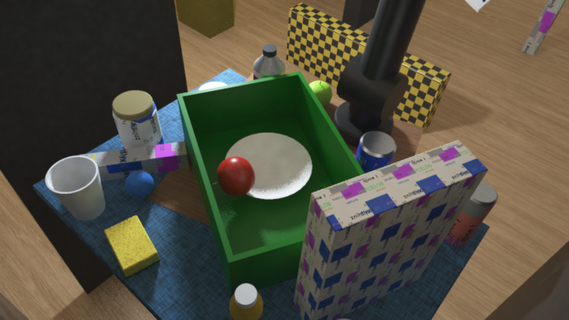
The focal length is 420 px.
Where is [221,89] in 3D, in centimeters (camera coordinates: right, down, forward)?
(-12.6, -13.9, 84.3)

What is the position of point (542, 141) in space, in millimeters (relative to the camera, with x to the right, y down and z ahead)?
(1286, -94, 2118)

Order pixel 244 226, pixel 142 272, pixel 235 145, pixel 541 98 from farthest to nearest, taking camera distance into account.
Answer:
pixel 541 98 → pixel 235 145 → pixel 244 226 → pixel 142 272

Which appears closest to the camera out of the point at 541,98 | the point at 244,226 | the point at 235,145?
the point at 244,226

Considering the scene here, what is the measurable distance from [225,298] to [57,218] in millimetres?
742

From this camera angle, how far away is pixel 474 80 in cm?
242.1

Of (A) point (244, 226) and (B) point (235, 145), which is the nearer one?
(A) point (244, 226)

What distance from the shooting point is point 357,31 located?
2.105m

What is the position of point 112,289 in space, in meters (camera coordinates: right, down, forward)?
(-0.608, 0.457, 1.500)

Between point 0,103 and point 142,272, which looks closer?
point 142,272

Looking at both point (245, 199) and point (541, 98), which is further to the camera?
point (541, 98)

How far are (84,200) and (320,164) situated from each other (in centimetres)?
44.7

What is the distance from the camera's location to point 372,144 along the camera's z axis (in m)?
0.759

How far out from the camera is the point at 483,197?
2.224 ft

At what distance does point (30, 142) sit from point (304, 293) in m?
0.771

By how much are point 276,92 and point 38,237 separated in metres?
1.249

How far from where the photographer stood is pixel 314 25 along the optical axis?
217.0 centimetres

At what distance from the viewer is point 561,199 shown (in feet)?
6.163

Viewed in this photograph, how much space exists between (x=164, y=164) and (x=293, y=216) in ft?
0.891

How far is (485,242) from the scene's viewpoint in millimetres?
1708

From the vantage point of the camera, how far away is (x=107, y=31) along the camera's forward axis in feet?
3.281

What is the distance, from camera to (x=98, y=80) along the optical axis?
1.051 metres

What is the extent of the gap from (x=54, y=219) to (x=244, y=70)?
4.678 ft
